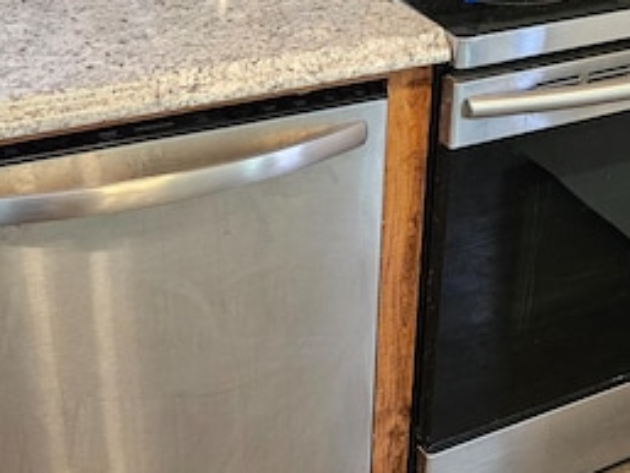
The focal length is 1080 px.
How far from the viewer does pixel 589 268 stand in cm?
153

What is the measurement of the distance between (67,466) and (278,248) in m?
0.37

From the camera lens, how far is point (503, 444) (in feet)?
5.41

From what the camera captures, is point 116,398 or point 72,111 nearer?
point 72,111

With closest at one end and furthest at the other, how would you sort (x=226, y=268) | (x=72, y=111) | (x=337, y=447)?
(x=72, y=111)
(x=226, y=268)
(x=337, y=447)

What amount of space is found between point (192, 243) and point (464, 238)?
0.36 meters

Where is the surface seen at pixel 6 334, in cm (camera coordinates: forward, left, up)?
(122, 33, -11)

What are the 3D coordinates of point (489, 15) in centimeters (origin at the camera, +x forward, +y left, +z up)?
(130, -21, 27)

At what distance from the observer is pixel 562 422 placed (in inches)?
66.4

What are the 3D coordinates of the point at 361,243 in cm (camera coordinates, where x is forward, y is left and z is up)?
(137, -6, -1)

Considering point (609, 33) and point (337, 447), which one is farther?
point (337, 447)

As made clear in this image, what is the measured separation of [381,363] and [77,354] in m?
0.44

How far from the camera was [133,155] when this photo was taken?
116cm

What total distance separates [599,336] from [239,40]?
2.53ft

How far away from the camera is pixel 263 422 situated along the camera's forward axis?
1.46 m

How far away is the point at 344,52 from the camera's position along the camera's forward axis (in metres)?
1.19

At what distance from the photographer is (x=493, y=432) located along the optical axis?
5.33 feet

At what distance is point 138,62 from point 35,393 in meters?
0.40

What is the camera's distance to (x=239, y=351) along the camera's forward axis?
1374 millimetres

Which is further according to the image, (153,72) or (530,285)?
(530,285)

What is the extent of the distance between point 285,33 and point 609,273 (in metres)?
0.64

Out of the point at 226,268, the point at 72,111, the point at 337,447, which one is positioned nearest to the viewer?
the point at 72,111

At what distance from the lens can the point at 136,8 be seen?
130cm
